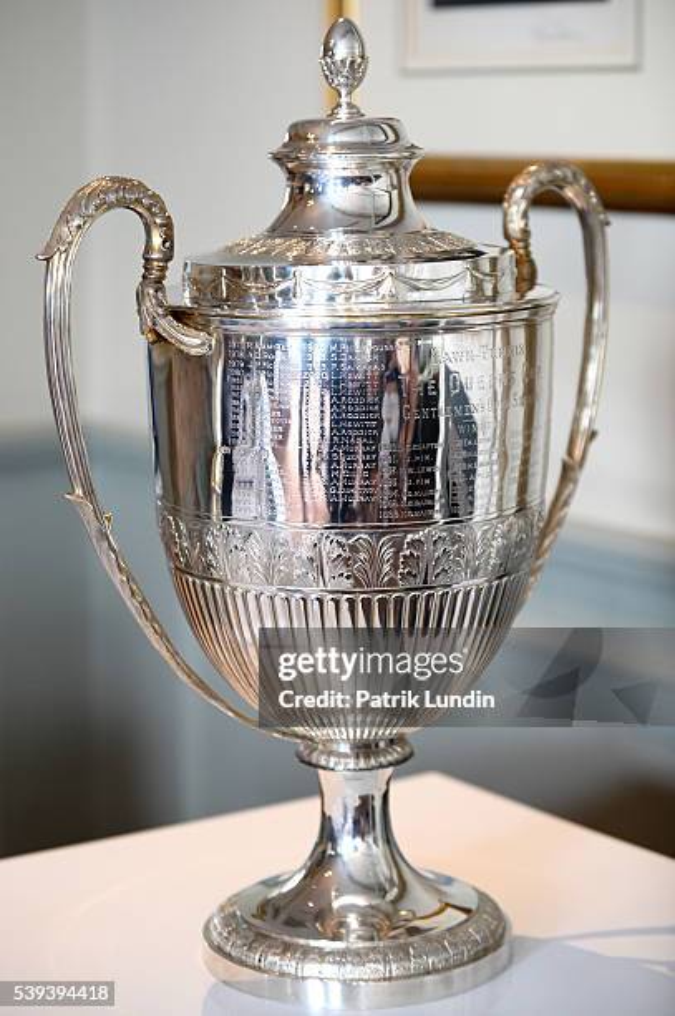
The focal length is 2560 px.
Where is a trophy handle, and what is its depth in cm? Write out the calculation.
Pixel: (63, 381)
Edge pixels: (93, 181), (188, 684)
Apparent size = sqrt((188 - 93)^2 + (684 - 181)^2) = 512 px
Physical size: about 26.8 cm
Distance from the camera = focal length * physical size / apparent size = 2560 * 26.8 / 512 = 134.0 cm
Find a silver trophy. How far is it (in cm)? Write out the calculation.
Pixel: (347, 497)
Edge pixels: (340, 19), (354, 1001)
Apparent size = sqrt((354 - 340)^2 + (1001 - 19)^2) = 982 px
Physical size: about 51.2 cm
Distance from the camera = focal length * physical size / apparent size = 2560 * 51.2 / 982 = 133.5 cm
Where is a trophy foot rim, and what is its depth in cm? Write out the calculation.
Pixel: (357, 962)
Edge pixels: (204, 958), (509, 952)
Apparent size = sqrt((509 - 204)^2 + (958 - 952)^2) = 305 px
Physical size: about 16.4 cm
Distance from the camera = focal length * physical size / apparent size = 2560 * 16.4 / 305 = 137.7 cm
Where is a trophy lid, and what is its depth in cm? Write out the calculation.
Pixel: (347, 221)
Edge pixels: (184, 268), (506, 251)
Apparent size = sqrt((506 - 184)^2 + (268 - 251)^2) = 322 px
Physical size: about 16.9 cm
Distance from the camera = focal length * physical size / apparent size = 2560 * 16.9 / 322 = 134.4 cm
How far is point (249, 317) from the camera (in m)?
1.292
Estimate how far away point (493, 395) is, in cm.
132.2
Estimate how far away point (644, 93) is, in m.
1.714
